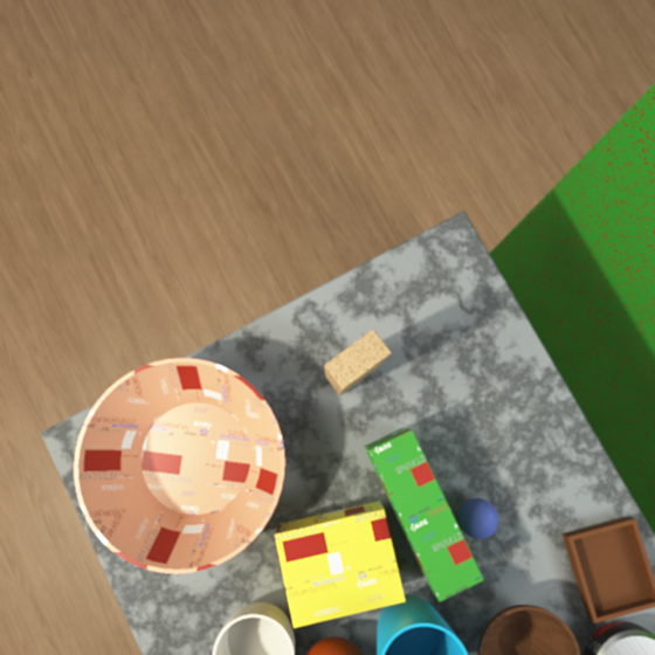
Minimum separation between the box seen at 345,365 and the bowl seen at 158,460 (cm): 6.2 cm
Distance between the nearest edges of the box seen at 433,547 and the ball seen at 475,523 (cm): 0.8 cm
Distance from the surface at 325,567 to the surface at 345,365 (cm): 21.2 cm
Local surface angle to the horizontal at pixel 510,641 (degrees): 0°
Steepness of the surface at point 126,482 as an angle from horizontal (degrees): 62°
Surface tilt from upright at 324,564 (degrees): 90°
